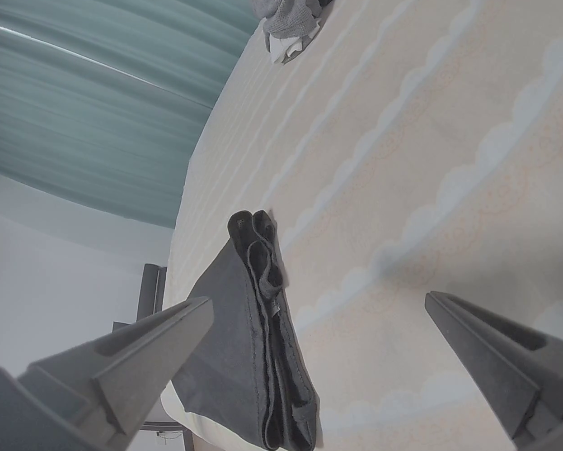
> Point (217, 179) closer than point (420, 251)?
no
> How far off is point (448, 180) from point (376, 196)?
about 4.9 cm
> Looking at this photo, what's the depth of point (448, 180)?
about 10.0 cm
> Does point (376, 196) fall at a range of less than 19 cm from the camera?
yes
